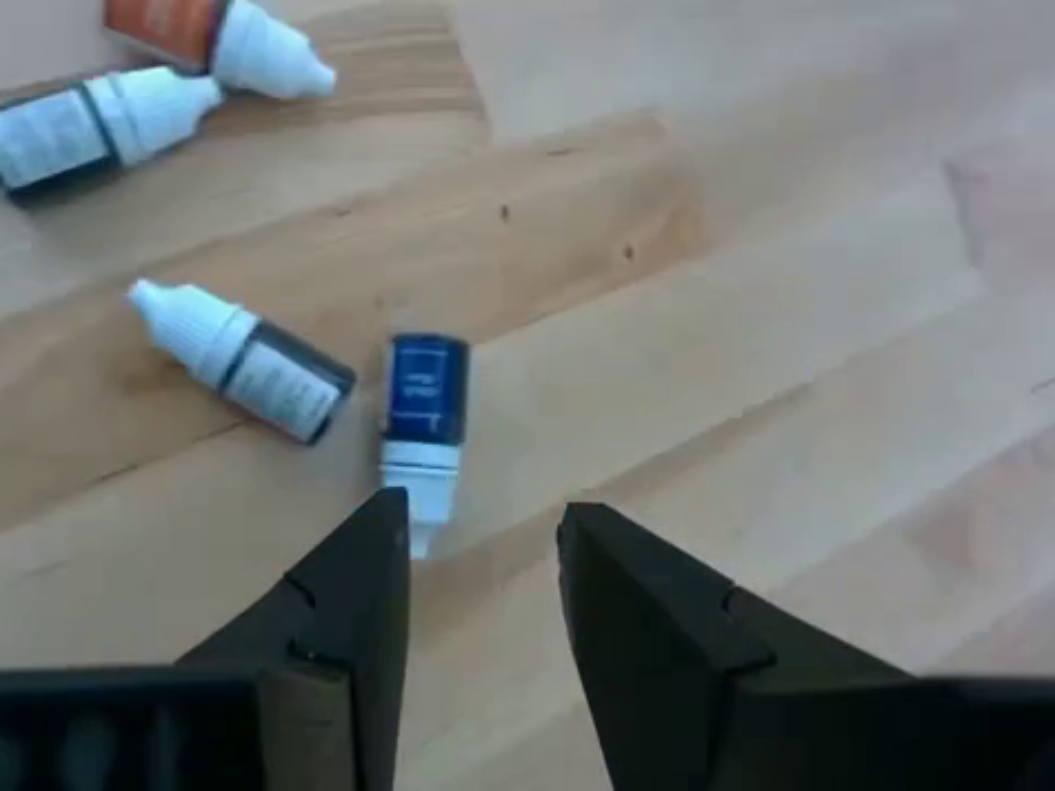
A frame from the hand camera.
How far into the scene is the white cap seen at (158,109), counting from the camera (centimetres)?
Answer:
approximately 14.6 cm
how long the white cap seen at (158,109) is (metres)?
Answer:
approximately 0.023 m
